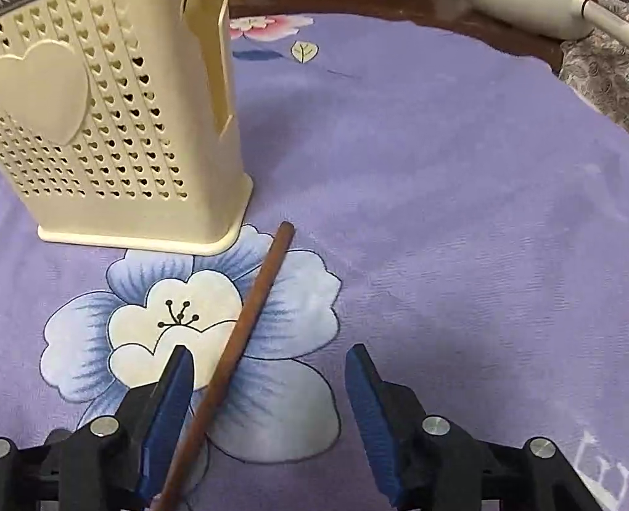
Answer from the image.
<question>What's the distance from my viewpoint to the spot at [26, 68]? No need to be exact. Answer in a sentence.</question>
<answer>In camera coordinates, the spot at [26, 68] has a depth of 4 in.</answer>
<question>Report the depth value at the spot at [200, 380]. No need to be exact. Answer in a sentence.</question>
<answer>The range from the camera to the spot at [200, 380] is 6 in.</answer>
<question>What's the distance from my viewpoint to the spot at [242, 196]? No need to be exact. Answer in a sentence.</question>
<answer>The spot at [242, 196] appears at a camera distance of 8 in.</answer>
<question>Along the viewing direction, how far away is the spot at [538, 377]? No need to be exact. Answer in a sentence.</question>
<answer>Judging by eye, the spot at [538, 377] is 5 in from the camera.</answer>
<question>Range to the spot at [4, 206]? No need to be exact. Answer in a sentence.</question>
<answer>The camera sees the spot at [4, 206] at a depth of 8 in.</answer>
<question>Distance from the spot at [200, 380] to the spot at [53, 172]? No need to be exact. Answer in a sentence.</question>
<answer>Measured in 3D, the distance from the spot at [53, 172] to the spot at [200, 380] is 5 in.</answer>
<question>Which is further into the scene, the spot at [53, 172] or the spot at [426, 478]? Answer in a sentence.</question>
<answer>Looking at the spot at [53, 172] and the spot at [426, 478], the one further back is the spot at [53, 172].</answer>
